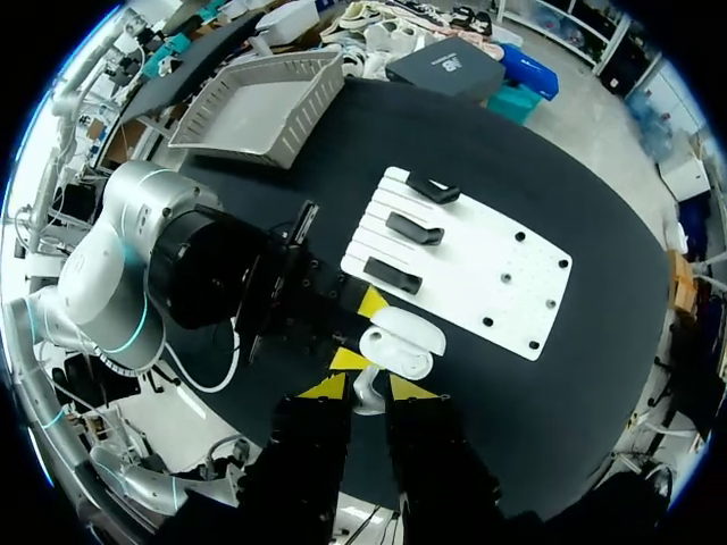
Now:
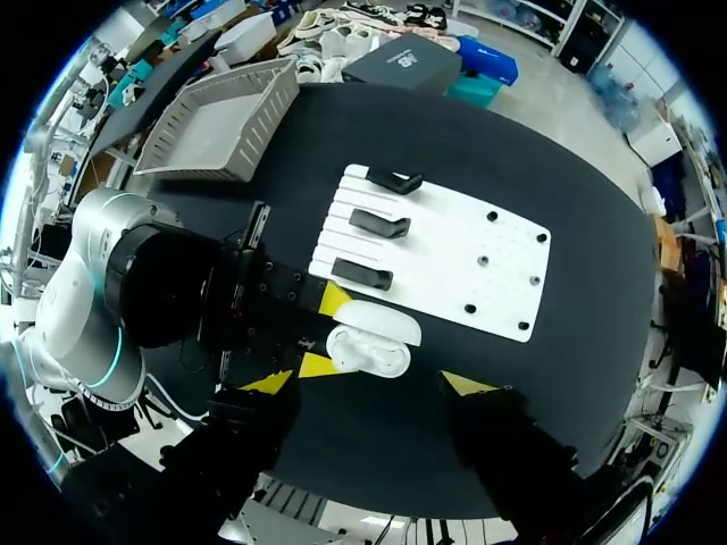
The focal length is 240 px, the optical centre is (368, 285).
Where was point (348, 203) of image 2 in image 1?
[386, 205]
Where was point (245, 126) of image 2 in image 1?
[290, 115]
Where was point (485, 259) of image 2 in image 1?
[508, 277]
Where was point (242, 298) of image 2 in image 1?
[282, 288]
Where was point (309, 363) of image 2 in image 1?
[341, 357]
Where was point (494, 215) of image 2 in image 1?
[522, 235]
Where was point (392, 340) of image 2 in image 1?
[419, 346]
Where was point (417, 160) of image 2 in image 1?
[454, 170]
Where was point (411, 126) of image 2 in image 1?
[453, 136]
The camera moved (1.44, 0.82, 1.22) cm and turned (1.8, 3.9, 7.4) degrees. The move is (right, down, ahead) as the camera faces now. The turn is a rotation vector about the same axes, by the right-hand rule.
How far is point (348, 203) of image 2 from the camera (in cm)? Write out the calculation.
Same point in image 1: (386, 205)
Lens distortion: small
With the camera's turn undone = (386, 205) rotated by (-1.8, -3.9, -7.4) degrees = (360, 213)
Parallax in x = 360 − 348 = 12 px
Pixels from centre = 360 − 368 = -8 px
Depth = (focal length × move right − pixels from centre × move ahead) / parallax = (240 × 1.44 − (-8) × 1.22) / 12 = (345.6 − (-9.76)) / 12 = 355.36 / 12 = 29.6 cm
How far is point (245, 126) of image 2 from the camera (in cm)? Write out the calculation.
Same point in image 1: (290, 115)
Lens distortion: too large to triangulate
Estimated depth ≈ 24.4 cm
